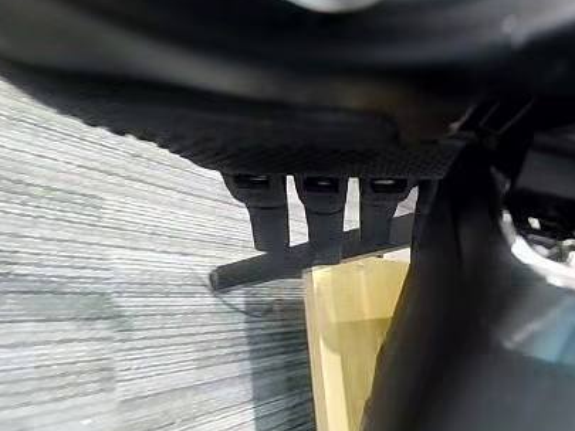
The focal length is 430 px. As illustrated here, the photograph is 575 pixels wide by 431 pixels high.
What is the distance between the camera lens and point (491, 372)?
0.06 m

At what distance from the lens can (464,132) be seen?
0.06 m

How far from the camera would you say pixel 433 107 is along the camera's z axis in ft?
0.19

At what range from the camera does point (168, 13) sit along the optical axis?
0.05m

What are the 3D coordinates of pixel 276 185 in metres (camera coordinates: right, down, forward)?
(-0.003, -0.008, 0.121)

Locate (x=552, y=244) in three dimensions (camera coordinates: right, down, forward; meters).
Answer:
(0.037, 0.004, 0.055)

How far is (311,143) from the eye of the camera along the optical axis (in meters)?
0.07

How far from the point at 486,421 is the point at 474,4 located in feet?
0.19

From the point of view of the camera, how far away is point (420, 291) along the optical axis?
0.216ft

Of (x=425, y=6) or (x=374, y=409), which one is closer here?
(x=425, y=6)

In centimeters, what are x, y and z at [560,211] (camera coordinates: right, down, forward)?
(4.0, -0.1, 5.8)

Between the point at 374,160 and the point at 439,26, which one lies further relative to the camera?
the point at 374,160

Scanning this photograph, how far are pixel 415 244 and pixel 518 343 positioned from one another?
2.6 cm

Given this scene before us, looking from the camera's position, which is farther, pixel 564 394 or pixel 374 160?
pixel 374 160

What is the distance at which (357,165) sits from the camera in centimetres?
8.3

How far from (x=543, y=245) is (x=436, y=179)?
0.102ft

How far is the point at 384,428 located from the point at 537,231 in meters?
0.05

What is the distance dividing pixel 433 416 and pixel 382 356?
1.7 centimetres

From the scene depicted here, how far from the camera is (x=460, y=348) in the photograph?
5.8 cm

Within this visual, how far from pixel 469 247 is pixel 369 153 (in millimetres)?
27

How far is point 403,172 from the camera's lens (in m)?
0.08
